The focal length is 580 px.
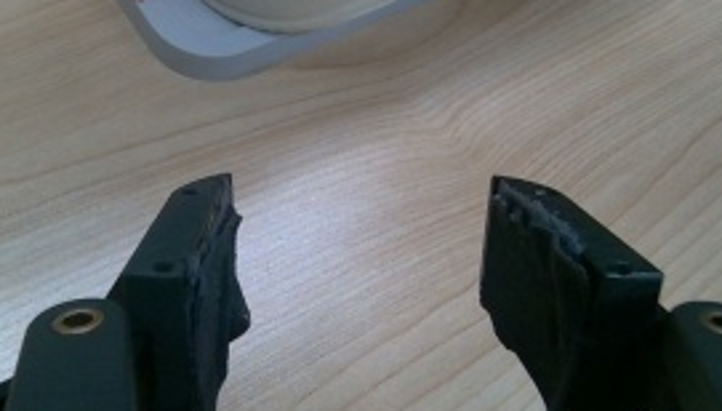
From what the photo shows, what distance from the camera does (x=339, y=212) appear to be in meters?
0.182

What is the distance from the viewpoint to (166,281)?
0.232ft

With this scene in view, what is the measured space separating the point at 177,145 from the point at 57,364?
0.400 ft

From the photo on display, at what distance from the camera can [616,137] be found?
234 millimetres

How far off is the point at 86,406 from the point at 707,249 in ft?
0.749

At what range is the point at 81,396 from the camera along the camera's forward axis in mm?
56

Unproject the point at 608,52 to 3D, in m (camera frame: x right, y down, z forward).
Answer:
(0.103, -0.064, 0.254)

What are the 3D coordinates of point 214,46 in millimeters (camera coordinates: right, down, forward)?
(-47, -50, 180)

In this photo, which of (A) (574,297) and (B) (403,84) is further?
(B) (403,84)

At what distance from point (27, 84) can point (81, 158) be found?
0.030 metres

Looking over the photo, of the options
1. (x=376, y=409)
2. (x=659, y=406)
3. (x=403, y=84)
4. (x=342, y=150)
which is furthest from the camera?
(x=403, y=84)

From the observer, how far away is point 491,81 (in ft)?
0.742

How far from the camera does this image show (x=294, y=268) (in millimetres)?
170

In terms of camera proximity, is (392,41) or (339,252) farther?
(392,41)

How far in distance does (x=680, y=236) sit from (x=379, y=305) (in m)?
0.122

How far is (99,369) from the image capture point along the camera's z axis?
0.060 metres

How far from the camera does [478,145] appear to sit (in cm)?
21.1

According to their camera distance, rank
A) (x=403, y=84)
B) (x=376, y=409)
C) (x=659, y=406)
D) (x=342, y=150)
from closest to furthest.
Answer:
1. (x=659, y=406)
2. (x=376, y=409)
3. (x=342, y=150)
4. (x=403, y=84)

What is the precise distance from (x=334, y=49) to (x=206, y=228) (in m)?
0.139

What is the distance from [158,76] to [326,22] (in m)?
0.057

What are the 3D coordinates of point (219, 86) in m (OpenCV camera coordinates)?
(-0.047, -0.039, 0.188)

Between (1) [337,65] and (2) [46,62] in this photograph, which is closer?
(2) [46,62]

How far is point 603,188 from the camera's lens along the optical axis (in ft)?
0.724
